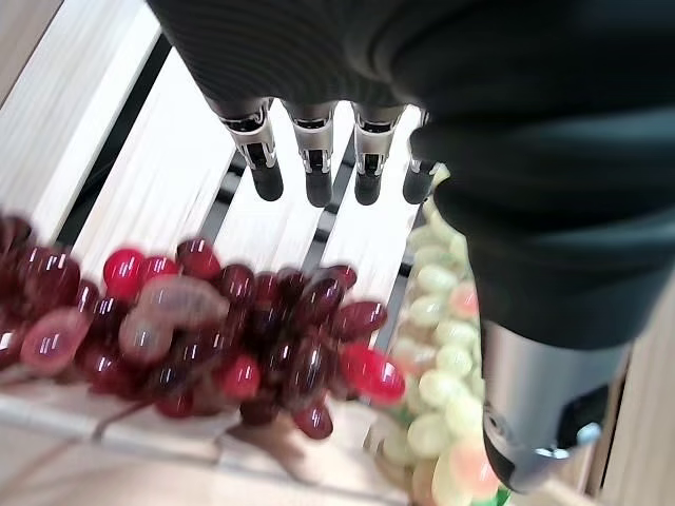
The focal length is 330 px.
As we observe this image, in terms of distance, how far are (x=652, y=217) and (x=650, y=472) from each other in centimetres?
23.4

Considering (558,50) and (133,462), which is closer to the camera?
(558,50)

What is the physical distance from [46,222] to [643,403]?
1.286ft

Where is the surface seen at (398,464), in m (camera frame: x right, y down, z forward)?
(0.030, 0.106, 0.181)

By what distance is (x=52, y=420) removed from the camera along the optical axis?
0.125 metres

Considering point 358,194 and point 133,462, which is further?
point 358,194

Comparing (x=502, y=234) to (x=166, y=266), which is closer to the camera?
(x=502, y=234)

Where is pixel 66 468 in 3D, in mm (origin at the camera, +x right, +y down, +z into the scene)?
(-94, 67, 112)

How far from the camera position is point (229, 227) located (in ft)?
0.764

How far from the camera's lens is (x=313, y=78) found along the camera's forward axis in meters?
0.075

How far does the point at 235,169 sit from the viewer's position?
0.234 metres

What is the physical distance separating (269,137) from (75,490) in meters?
0.137

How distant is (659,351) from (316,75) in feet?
0.883

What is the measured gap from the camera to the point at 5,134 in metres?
0.194

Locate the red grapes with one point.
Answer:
(244,327)

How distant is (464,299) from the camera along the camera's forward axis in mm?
231

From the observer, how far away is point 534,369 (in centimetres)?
6.9

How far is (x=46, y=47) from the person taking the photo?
0.204m
